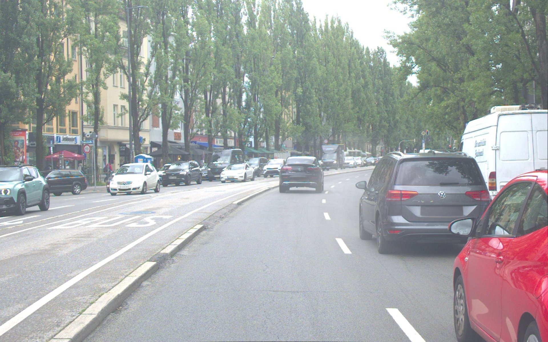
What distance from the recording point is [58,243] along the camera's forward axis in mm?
16387

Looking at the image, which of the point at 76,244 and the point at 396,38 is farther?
the point at 396,38

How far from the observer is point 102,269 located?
12.3 meters

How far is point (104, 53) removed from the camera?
2872 inches

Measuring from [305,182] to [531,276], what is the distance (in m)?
36.0

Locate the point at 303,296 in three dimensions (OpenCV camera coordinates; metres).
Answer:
(0.34, 1.39, 10.61)

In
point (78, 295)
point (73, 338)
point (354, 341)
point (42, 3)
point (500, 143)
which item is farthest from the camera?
point (42, 3)

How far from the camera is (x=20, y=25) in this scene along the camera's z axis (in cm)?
5909

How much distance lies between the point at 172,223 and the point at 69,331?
42.7ft

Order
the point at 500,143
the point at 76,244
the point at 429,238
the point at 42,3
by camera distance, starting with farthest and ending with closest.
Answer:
the point at 42,3, the point at 500,143, the point at 76,244, the point at 429,238

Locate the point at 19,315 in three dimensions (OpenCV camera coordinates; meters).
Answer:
(-2.26, 1.31, 8.75)

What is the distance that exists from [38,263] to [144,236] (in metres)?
4.76

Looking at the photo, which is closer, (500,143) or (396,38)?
(500,143)

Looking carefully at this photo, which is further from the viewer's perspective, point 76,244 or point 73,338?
point 76,244

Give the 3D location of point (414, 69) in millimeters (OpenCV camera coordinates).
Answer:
(9069, -6233, 62352)

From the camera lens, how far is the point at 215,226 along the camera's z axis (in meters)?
21.2

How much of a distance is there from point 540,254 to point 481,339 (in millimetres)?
2075

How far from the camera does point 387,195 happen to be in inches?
612

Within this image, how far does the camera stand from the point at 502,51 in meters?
36.1

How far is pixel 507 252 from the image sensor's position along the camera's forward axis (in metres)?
6.49

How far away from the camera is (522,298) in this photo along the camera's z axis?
5915 mm

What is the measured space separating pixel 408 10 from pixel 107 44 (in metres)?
21.8

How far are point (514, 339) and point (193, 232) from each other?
12808mm
